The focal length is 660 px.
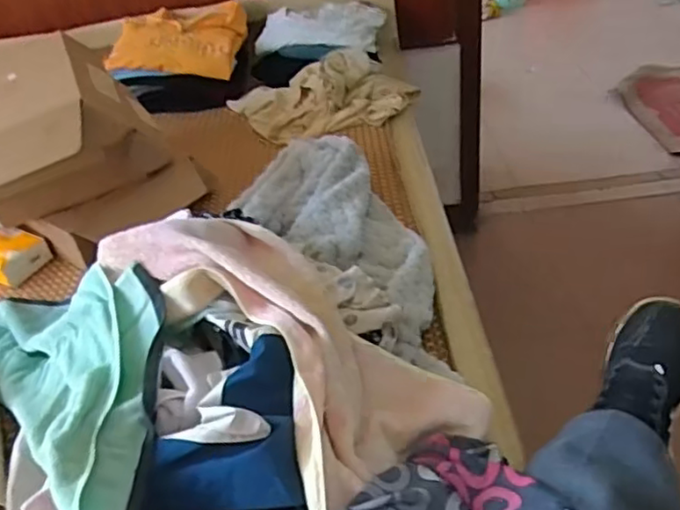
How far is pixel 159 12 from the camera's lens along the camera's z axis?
1.586 meters

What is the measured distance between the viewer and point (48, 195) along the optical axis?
1002 mm

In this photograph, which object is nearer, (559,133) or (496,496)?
(496,496)

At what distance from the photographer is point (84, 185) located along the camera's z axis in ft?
3.346

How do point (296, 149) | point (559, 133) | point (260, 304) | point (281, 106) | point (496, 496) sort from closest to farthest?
point (496, 496), point (260, 304), point (296, 149), point (281, 106), point (559, 133)

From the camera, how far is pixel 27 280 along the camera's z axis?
1.068 m

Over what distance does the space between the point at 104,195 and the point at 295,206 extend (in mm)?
324

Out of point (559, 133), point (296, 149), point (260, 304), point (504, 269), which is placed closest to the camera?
point (260, 304)

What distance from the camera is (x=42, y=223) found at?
1076 millimetres

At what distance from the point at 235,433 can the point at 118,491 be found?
0.114 metres

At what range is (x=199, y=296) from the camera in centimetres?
76.4

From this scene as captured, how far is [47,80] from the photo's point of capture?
3.241 ft

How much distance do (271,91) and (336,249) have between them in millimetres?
685

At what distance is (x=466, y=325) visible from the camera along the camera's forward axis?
34.37 inches

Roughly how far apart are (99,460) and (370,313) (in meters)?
0.330

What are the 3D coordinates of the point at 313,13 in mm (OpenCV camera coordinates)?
(-64, -574, 1559)

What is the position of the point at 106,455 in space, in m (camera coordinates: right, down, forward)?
(-0.214, 0.183, 0.601)

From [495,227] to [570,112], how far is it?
64.3 cm

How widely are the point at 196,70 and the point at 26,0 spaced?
598 millimetres

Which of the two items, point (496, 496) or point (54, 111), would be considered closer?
point (496, 496)

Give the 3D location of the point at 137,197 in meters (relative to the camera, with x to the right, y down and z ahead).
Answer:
(-0.345, -0.098, 1.118)

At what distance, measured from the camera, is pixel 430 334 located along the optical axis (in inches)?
34.27
